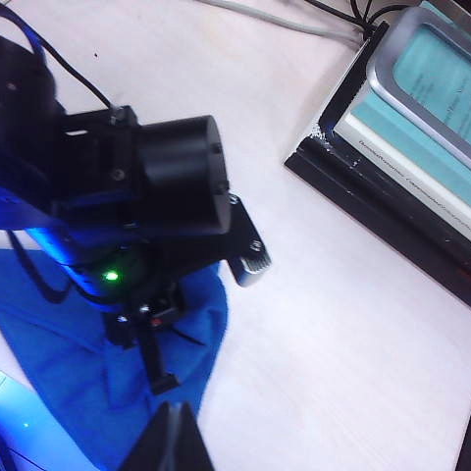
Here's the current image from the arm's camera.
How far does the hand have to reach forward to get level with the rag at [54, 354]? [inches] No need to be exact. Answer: 7 inches
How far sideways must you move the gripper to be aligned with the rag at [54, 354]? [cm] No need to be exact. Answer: 12 centimeters left
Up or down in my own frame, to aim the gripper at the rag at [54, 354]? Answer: down
